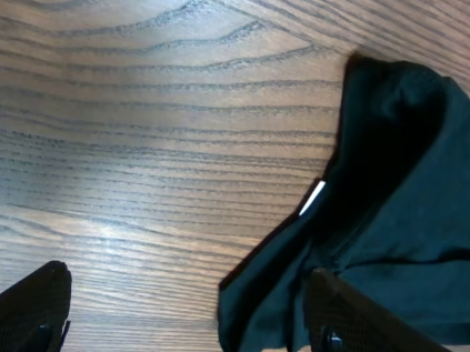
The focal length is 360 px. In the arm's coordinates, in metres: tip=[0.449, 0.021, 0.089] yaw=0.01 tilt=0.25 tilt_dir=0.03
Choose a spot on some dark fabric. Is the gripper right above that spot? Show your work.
Dark fabric: pixel (422, 223)
Spot straight below the gripper: (140, 137)
Offset right in the image ~ 0.179 m
Offset up in the image ~ -0.073 m
Image right, in the arm's axes = (cos(yaw), sin(yaw)) = (cos(0.01), sin(0.01)) = (1.000, 0.010)
Image up, in the arm's axes = (-sin(yaw), cos(yaw)) = (-0.010, 1.000)
Move = offset right * image right + offset up * image up = 0.179 * (1.000, 0.010) + (-0.073) * (-0.010, 1.000) = (0.180, -0.071) m
New position = tip + move = (0.449, 0.021) + (0.180, -0.071) = (0.629, -0.050) m
Length of the move = sqrt(0.180**2 + (-0.071)**2) = 0.193 m
Lined up (within 0.02 m)? 0.193 >= 0.02, so no
